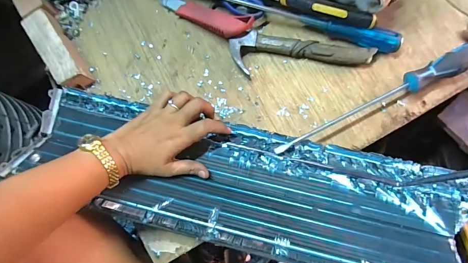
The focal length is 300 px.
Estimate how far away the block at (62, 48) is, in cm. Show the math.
Edge pixels: (34, 10), (83, 89)
True size ~ 14.1 cm
Size in the image = sqrt((83 - 34)**2 + (89 - 10)**2) = 93 px
Distance = focal length * true size / size in the image = 300 * 14.1 / 93 = 45.5 cm
